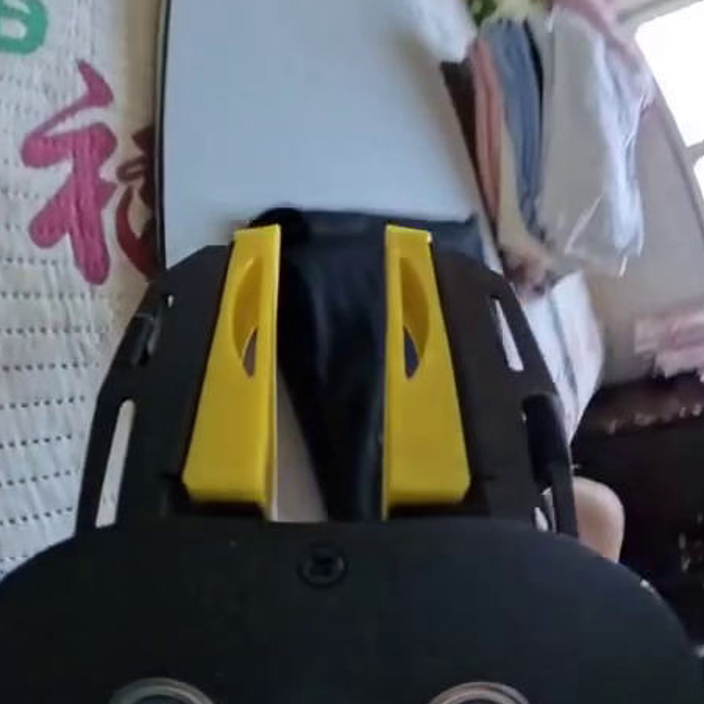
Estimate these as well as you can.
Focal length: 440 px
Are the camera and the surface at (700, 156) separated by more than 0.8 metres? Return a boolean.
True

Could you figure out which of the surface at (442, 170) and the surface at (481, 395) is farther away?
surface at (442, 170)

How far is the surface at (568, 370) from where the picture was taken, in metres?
0.924

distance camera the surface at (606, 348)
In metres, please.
1.696

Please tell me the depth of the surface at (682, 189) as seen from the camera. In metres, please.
1.474

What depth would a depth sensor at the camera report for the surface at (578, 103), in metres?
0.558

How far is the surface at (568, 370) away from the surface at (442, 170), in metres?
0.622

